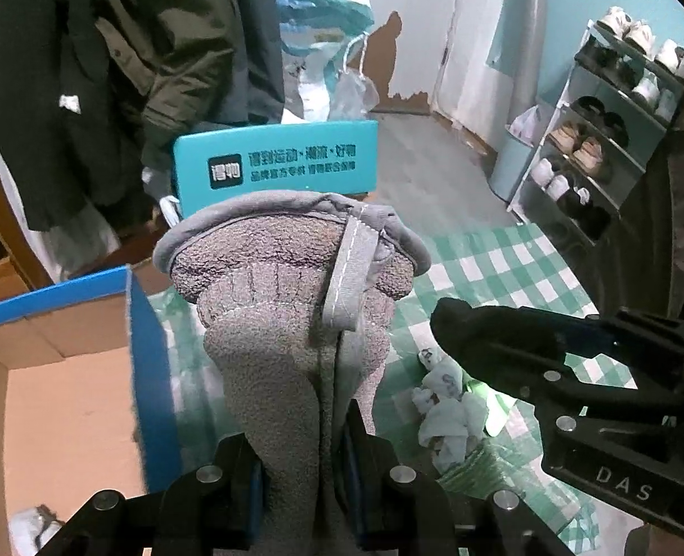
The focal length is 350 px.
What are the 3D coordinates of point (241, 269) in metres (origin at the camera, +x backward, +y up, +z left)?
(-0.092, 0.003, 0.028)

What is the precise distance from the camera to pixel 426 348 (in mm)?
360

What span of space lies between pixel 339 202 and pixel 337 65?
51.3 centimetres

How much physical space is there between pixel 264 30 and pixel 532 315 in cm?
48.2

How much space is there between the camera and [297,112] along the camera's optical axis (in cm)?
52.9

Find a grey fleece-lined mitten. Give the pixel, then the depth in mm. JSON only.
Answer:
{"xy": [282, 345], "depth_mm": 88}

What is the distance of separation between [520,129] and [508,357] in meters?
1.369

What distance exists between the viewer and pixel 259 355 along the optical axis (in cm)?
8.6

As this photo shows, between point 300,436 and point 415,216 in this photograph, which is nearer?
point 300,436

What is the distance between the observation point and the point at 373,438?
0.089 m

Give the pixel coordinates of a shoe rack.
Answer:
(603, 137)

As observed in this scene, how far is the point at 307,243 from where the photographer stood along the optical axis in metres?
0.095

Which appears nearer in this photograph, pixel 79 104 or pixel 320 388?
pixel 320 388

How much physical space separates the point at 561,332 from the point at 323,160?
0.474 meters

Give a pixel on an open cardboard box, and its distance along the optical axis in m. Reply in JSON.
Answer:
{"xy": [40, 424], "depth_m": 0.220}

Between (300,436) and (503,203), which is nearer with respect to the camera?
(300,436)

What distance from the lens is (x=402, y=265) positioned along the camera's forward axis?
113 mm

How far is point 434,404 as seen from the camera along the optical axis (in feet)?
0.985

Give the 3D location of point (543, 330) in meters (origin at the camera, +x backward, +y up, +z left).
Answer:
(-0.151, -0.023, -0.102)

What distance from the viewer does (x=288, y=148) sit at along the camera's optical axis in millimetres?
507
